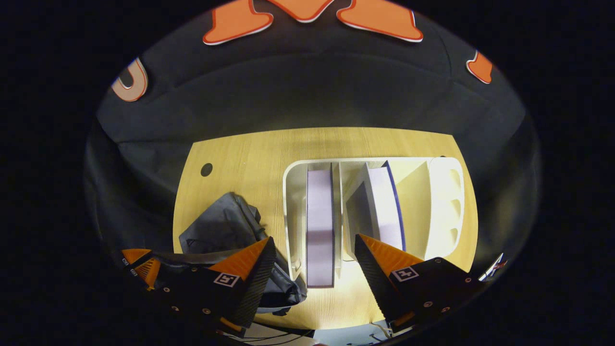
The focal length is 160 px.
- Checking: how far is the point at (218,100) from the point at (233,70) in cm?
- approx. 11.3 cm
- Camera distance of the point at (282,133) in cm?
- approx. 48.7 cm
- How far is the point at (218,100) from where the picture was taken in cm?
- approx. 29.2 cm
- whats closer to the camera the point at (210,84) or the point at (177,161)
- the point at (210,84)
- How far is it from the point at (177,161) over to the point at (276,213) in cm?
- approx. 63.0 cm
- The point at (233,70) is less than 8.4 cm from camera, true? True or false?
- false
